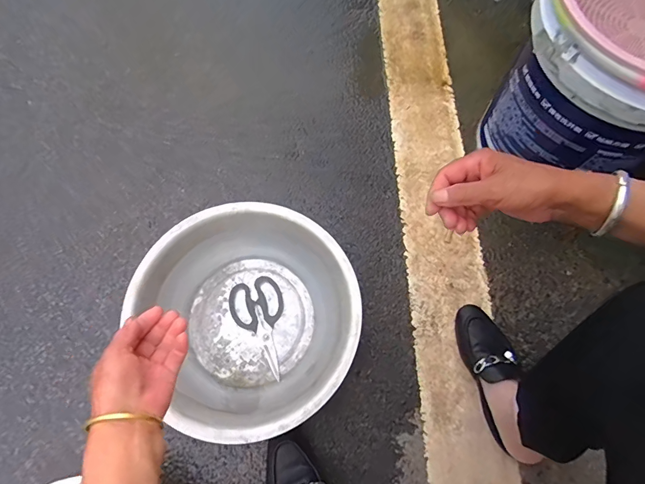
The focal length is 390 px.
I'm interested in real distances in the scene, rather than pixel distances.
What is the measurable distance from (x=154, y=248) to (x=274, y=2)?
0.726 m

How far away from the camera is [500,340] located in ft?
2.165

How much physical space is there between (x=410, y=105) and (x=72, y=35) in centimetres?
83.7

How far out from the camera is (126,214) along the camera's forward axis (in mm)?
772

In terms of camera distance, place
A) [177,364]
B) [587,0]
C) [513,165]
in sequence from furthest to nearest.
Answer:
[587,0] > [177,364] > [513,165]

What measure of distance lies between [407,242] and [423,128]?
272mm

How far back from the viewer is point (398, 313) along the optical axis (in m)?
0.710

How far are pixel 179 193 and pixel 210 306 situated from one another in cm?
25.6

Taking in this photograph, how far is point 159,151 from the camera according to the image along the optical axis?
0.826m

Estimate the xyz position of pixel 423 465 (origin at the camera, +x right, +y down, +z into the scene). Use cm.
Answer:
(16.5, 36.4, 62.9)

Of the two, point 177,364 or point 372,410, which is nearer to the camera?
point 177,364

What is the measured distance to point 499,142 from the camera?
0.740 m

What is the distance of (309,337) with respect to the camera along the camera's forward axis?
2.213 ft

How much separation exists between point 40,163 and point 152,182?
0.833ft

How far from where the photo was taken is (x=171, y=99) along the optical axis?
879 millimetres

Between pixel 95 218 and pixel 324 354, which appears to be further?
pixel 95 218

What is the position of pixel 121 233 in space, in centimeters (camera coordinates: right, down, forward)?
(-39.3, -1.7, 75.9)

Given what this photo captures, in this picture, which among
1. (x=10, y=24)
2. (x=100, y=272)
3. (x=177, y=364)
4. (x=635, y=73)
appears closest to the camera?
(x=177, y=364)

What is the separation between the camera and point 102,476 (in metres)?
0.283

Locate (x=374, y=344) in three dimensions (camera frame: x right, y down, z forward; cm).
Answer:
(9.3, 18.3, 69.0)

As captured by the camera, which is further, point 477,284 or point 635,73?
point 477,284

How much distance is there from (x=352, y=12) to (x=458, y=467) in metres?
1.014

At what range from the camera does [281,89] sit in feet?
2.877
